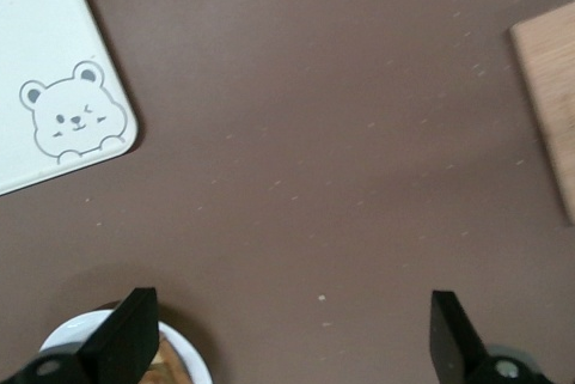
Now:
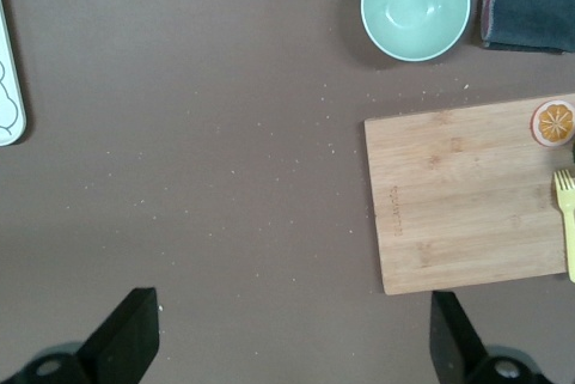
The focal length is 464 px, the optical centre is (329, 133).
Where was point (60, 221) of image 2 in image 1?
[194, 225]
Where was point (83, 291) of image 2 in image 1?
[234, 296]
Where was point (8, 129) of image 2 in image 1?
[121, 137]
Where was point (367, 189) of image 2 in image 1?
[530, 108]
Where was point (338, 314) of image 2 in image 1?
[524, 261]
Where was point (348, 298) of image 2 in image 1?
[532, 241]
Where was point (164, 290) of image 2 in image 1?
[322, 276]
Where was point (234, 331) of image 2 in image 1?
[408, 307]
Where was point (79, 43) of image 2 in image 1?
[173, 22]
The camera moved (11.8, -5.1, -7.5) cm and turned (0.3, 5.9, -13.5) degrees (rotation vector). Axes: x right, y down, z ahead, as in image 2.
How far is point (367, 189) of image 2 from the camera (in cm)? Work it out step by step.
In image 1: (530, 108)
Lens distortion: small
With the camera's turn undone = (530, 108) rotated by (-0.3, -5.9, 13.5) degrees = (476, 152)
Parallax in x = 476 − 367 = 109 px
Pixels from centre = 476 − 329 = 147 px
Depth = (focal length × move right − pixels from centre × move ahead) / parallax = (464 × 11.8 − 147 × (-7.5)) / 109 = (5475.2 − (-1102.5)) / 109 = 6577.7 / 109 = 60.3 cm
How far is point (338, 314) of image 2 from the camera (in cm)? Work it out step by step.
In image 1: (524, 261)
Lens distortion: small
With the camera's turn undone = (524, 261) rotated by (-0.3, -5.9, 13.5) degrees = (437, 295)
Parallax in x = 437 − 338 = 99 px
Pixels from centre = 437 − 329 = 108 px
Depth = (focal length × move right − pixels from centre × move ahead) / parallax = (464 × 11.8 − 108 × (-7.5)) / 99 = (5475.2 − (-810)) / 99 = 6285.2 / 99 = 63.5 cm
